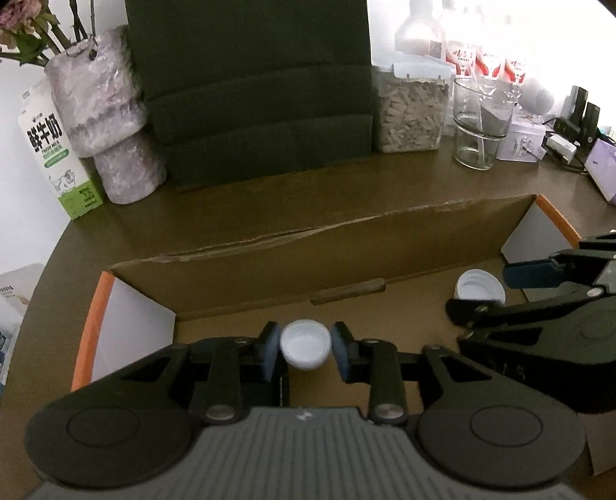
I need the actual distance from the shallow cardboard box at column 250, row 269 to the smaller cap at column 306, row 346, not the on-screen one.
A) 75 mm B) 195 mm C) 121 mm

A) 75 mm

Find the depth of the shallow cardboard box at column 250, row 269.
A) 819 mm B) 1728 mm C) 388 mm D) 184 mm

D) 184 mm

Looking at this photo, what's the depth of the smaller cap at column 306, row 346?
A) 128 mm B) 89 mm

A) 128 mm

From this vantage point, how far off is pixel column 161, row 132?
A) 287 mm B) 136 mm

A) 287 mm

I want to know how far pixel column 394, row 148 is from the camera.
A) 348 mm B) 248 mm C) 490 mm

A) 348 mm

